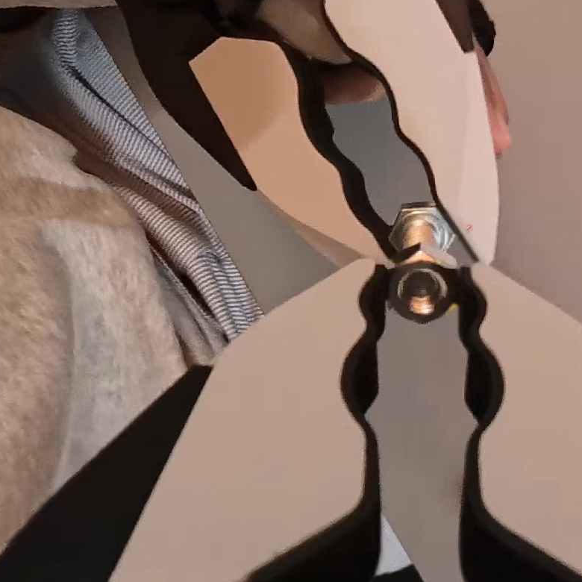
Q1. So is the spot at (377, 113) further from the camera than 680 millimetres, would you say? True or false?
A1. False

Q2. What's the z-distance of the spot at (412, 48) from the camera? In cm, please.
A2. Approximately 15.3 centimetres

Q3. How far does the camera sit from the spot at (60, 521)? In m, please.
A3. Approximately 0.078 metres

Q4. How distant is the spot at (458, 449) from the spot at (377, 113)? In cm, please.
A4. Approximately 17.2 centimetres

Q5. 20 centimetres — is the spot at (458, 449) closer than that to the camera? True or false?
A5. False

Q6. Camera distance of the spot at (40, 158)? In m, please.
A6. Approximately 0.353 metres

